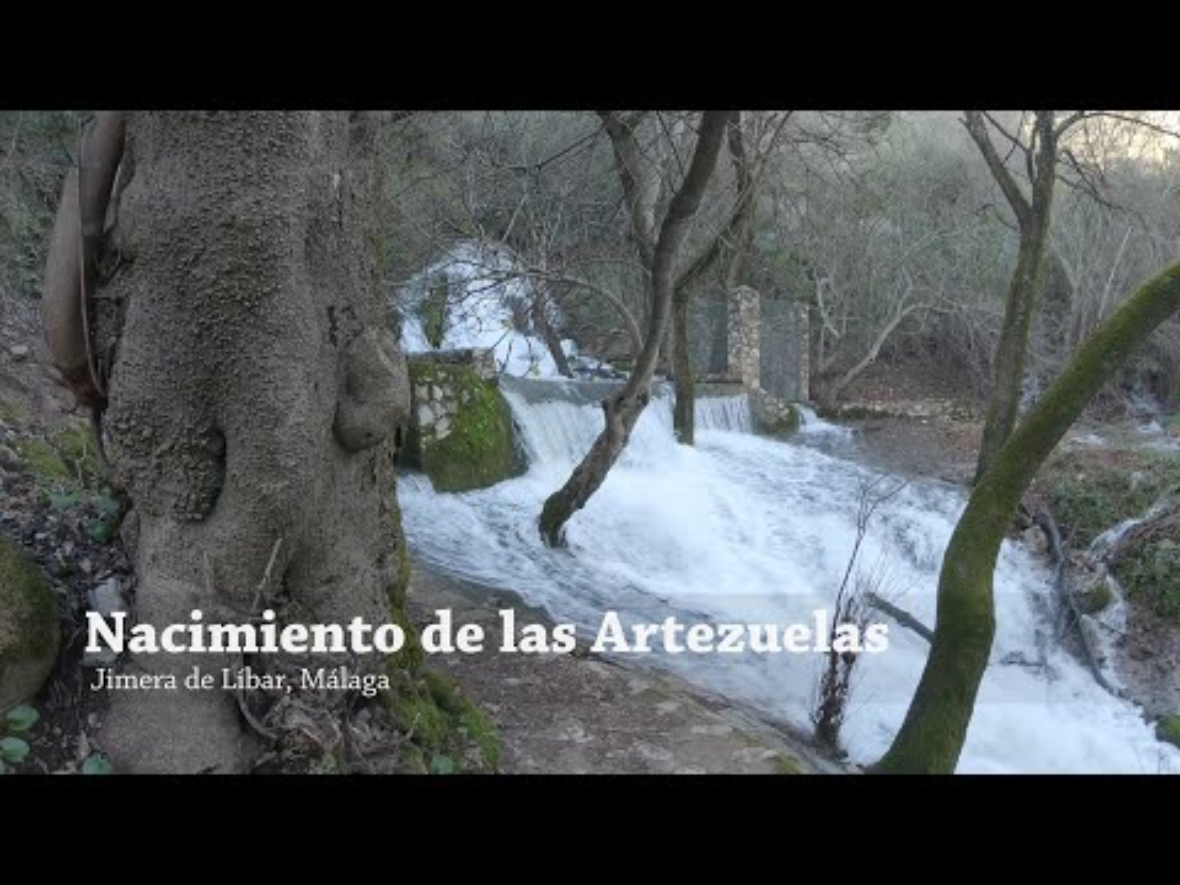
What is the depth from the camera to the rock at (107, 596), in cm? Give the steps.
Edges: (102, 581), (111, 615)
Real size across the line of sight: about 8.9 cm
Size in the image = sqrt((111 - 102)^2 + (615 - 581)^2) = 35 px
Focal length: about 900 px
Depth = focal length * real size / size in the image = 900 * 8.9 / 35 = 228.9 cm
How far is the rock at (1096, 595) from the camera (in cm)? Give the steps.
Edges: (1076, 602), (1112, 592)
Real size across the line of sight: about 29.3 cm
Size in the image = sqrt((1112 - 1076)^2 + (602 - 592)^2) = 37 px
Depth = focal length * real size / size in the image = 900 * 29.3 / 37 = 712.7 cm
